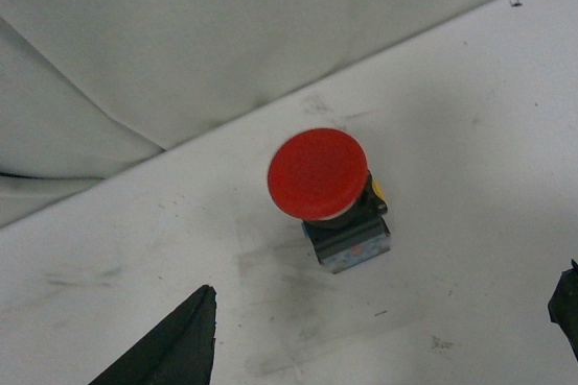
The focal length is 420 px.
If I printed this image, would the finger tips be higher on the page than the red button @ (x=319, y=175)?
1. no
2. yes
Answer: 1
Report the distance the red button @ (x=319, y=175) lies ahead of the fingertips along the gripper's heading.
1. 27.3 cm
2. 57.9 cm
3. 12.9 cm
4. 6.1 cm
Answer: 4
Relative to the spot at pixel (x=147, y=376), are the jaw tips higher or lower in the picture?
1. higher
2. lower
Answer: 1
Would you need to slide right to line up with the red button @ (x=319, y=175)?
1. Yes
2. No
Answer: 2
